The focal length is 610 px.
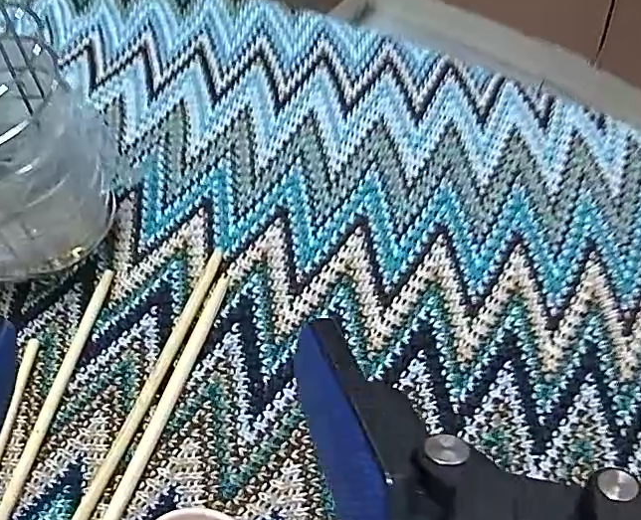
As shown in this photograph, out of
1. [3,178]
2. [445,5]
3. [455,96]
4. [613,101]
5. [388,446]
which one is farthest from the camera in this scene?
[445,5]

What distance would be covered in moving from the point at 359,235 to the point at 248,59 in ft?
0.48

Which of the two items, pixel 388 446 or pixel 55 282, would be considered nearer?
pixel 388 446

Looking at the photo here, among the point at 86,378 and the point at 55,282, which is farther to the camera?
the point at 55,282

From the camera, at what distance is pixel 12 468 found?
0.22 m

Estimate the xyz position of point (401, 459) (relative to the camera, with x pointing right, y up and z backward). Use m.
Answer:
(0.013, -0.028, -0.084)

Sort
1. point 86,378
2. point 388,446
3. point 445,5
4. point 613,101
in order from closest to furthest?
1. point 388,446
2. point 86,378
3. point 613,101
4. point 445,5

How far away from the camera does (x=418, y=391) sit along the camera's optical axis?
9.67 inches

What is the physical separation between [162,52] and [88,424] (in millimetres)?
244

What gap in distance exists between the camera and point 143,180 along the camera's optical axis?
31.0 centimetres

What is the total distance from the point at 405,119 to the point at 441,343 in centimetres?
13.6

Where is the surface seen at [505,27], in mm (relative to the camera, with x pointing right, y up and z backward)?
(336, 379, -974)

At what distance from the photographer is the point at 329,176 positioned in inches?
12.26

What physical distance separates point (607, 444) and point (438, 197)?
0.15 meters

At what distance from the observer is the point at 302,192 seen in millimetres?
306

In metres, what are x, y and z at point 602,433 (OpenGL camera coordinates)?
(0.120, -0.074, -0.230)

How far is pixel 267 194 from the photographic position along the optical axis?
306 mm

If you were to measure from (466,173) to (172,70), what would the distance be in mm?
189

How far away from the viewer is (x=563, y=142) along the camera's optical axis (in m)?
0.32

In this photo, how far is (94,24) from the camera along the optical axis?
38.9 centimetres

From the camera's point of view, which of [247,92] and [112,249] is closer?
[112,249]

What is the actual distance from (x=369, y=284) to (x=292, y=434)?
76mm

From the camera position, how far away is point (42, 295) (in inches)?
10.68
